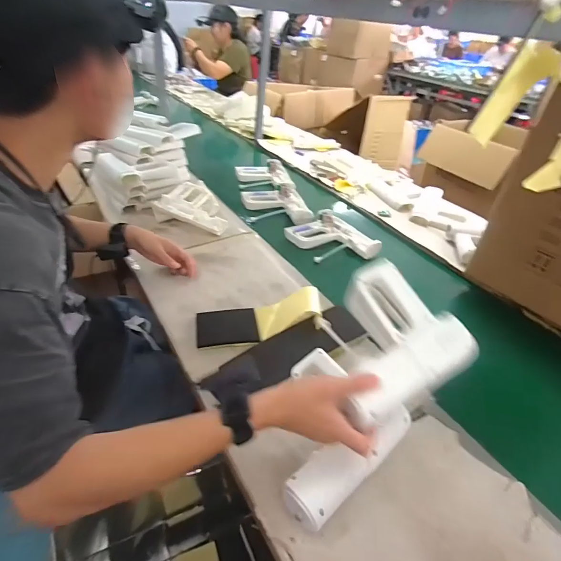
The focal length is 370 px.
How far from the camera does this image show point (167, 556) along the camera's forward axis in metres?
1.016

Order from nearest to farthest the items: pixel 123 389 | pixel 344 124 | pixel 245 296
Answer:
pixel 123 389 → pixel 245 296 → pixel 344 124

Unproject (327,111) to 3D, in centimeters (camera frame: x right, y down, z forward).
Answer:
(30.5, -108.6, 236.8)

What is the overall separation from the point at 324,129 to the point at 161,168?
1.634m

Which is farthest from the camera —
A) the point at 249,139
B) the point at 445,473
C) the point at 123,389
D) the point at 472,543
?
the point at 249,139

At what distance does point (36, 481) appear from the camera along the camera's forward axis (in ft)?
1.216

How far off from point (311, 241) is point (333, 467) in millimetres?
654

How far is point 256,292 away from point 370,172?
86.5 centimetres

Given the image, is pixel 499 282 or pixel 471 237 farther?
pixel 471 237

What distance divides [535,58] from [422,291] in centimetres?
73.2

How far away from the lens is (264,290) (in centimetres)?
82.6

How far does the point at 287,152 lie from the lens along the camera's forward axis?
1625mm

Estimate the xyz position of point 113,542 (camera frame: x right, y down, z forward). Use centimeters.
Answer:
(-43.1, 67.4, 94.9)

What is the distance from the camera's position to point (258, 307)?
77.4cm

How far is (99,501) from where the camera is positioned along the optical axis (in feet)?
1.322

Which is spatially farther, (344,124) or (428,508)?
(344,124)

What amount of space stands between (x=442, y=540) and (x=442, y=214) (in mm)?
963

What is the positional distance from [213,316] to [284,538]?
415mm

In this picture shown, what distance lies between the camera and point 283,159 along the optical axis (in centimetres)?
159.2

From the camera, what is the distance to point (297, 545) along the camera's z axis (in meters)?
0.448

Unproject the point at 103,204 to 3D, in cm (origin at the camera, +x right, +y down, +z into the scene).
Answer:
(-55.1, -23.5, 114.7)

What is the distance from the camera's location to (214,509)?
3.524 feet

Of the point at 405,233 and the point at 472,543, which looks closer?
the point at 472,543
